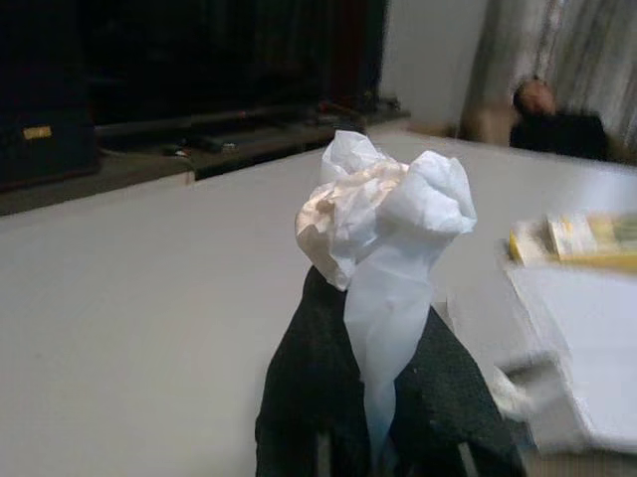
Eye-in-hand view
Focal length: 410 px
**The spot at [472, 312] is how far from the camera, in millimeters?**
approximately 283 millimeters

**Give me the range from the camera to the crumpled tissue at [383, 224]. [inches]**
approximately 2.6 inches

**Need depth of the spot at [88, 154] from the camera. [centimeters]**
approximately 89.5 centimeters

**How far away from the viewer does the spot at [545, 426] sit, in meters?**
approximately 0.197 meters

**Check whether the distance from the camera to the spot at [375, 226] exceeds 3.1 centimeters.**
yes

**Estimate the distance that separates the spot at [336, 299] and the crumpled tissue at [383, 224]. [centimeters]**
approximately 1.5 centimeters

